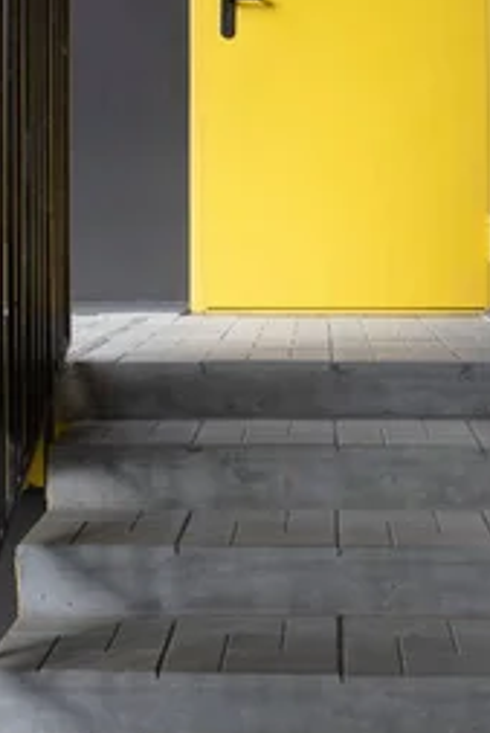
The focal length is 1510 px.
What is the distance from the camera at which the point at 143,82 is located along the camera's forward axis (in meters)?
4.99

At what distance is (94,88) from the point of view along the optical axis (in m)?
5.01

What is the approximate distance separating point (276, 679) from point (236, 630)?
235 mm

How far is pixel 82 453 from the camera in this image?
2.87 m

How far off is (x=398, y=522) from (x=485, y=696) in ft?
1.78

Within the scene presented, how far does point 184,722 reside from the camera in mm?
2268

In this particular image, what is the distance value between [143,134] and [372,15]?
2.75 ft

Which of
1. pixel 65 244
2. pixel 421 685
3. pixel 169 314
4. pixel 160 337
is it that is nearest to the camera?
pixel 421 685

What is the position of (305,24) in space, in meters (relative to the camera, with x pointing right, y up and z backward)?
(0.19, 1.08, -4.81)

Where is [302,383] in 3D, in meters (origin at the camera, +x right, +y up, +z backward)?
(0.12, -0.04, -3.12)

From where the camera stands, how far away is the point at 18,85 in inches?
108

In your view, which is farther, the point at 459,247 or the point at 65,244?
the point at 459,247

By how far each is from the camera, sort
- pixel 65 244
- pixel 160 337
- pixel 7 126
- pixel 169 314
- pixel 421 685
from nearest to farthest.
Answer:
pixel 421 685 < pixel 7 126 < pixel 65 244 < pixel 160 337 < pixel 169 314

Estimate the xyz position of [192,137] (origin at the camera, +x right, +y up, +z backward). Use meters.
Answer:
(-0.17, 0.73, -4.89)

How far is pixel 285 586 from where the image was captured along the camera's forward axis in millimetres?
2543

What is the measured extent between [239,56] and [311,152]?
0.38 meters

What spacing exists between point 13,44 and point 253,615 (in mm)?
1083

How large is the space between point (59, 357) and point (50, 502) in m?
0.36

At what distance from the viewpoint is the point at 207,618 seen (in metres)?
2.53

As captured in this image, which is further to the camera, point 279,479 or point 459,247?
point 459,247

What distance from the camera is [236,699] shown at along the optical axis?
226 cm

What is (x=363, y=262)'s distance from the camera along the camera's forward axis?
4.82 metres
